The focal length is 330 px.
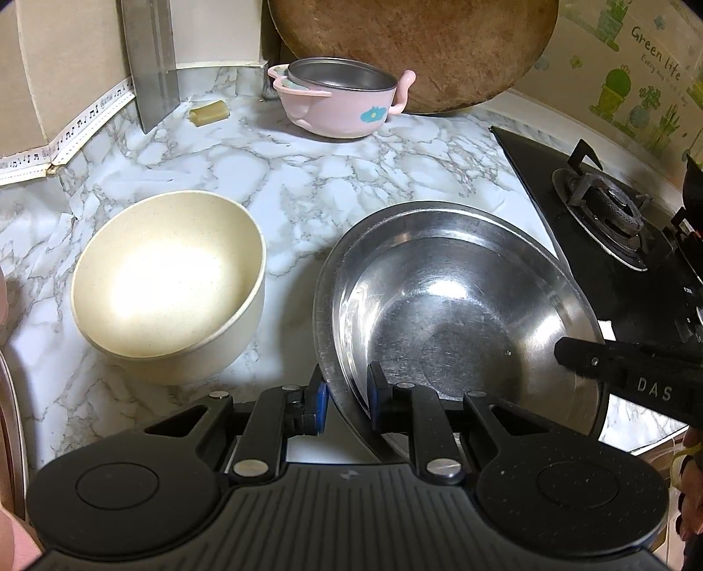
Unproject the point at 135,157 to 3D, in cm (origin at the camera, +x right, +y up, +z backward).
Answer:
(-24.2, 15.2, -29.3)

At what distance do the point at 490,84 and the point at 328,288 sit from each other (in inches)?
17.24

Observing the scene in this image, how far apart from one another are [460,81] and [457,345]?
39.2cm

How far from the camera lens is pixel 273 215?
267 mm

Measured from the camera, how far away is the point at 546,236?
0.323m

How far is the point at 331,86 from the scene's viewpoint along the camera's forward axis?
279mm

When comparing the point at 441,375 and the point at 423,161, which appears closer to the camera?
the point at 441,375

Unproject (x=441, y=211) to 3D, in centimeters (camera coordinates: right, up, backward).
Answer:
(6.2, 5.4, -21.1)

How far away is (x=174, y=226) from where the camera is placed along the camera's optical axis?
196mm

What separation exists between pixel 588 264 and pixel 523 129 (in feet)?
1.206

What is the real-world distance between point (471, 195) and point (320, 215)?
0.577ft

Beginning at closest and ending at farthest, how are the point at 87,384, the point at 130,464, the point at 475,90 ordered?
1. the point at 130,464
2. the point at 87,384
3. the point at 475,90

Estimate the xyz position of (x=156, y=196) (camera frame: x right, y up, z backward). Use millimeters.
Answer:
(-122, 60, -177)

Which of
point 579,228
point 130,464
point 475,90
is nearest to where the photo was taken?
point 130,464

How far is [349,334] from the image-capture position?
178 millimetres

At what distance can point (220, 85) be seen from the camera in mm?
370

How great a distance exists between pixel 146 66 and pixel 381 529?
45.8 cm

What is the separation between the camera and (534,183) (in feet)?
1.244

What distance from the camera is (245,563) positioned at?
0.114 feet

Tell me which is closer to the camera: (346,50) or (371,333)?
(371,333)

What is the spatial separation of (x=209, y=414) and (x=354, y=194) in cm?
25.6

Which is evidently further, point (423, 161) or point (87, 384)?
point (423, 161)

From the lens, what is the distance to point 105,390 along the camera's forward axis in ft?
0.526
